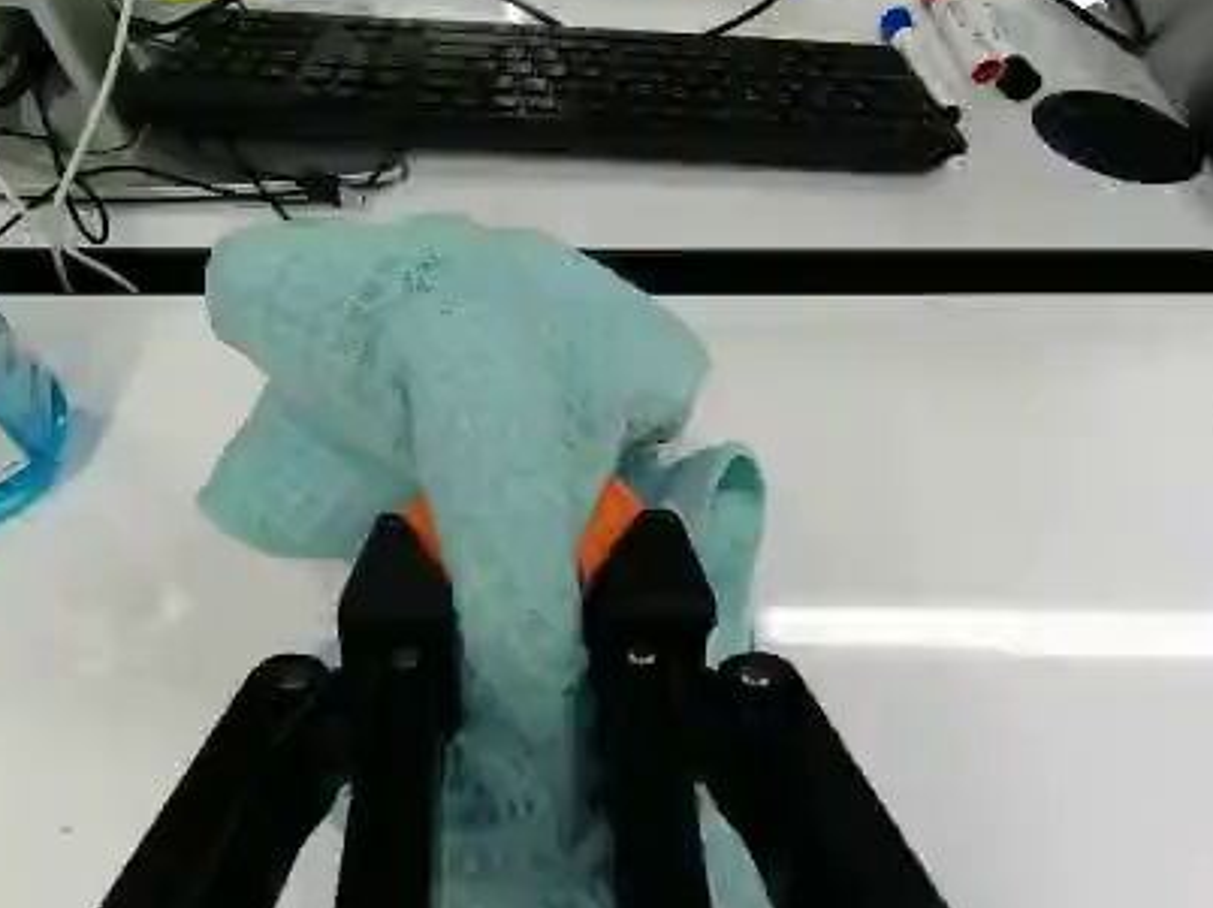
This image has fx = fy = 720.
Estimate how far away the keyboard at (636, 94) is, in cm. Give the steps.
Actual size ≈ 43.9 cm
Edges: (148, 70), (950, 111)
Apparent size = √((950 - 148)² + (111 - 70)²) = 803 px
Distance from the camera = focal length × actual size / apparent size = 720 × 43.9 / 803 = 39.4 cm
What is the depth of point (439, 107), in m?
0.38
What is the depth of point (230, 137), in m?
0.39
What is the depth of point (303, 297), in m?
0.15
